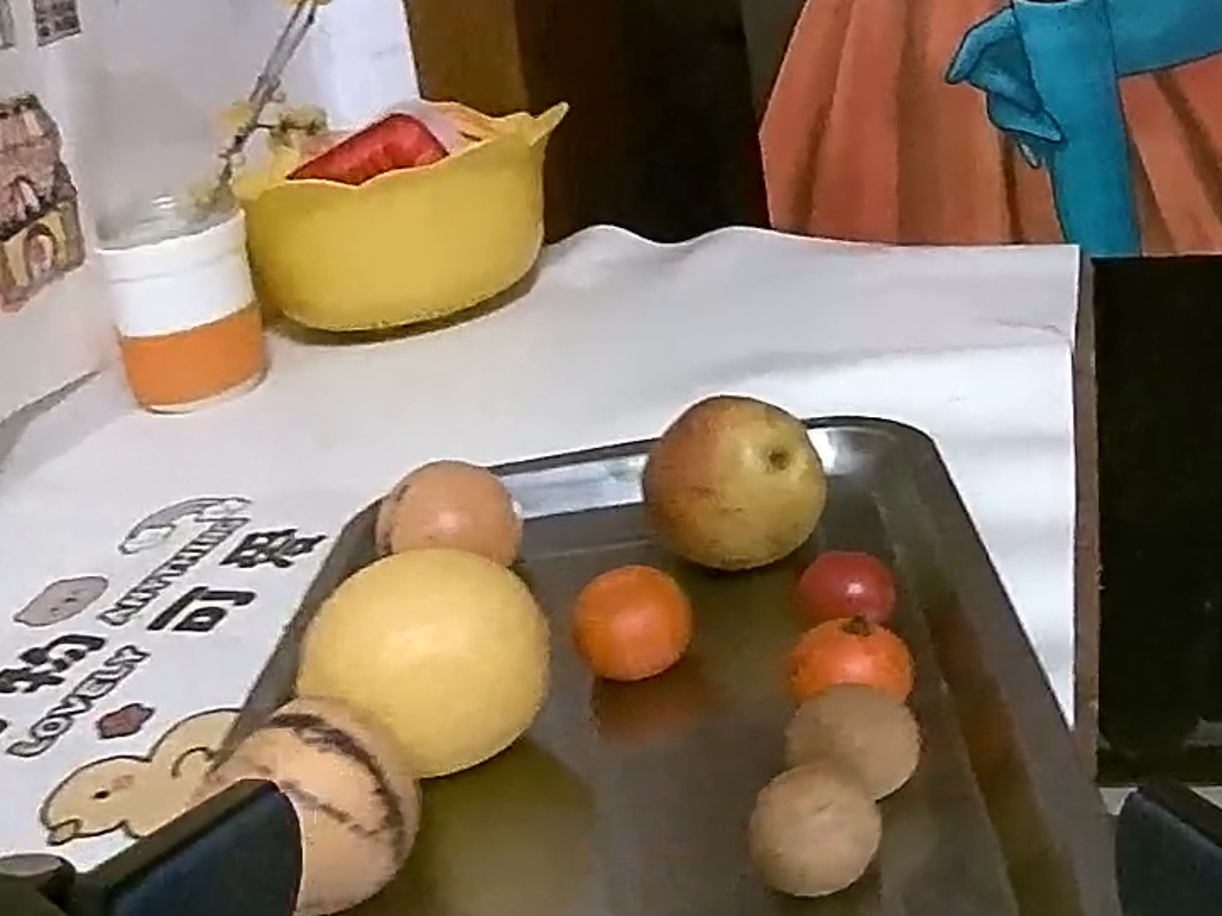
From the camera's view, relative to the shiny metal tray at (965, 913), the russet pear is on the left.
In this photo, the way the russet pear must go, left or right, to reach the smooth yellow citrus is left.
The way the russet pear must go, vertically in the frame, to land at the smooth yellow citrus is down.
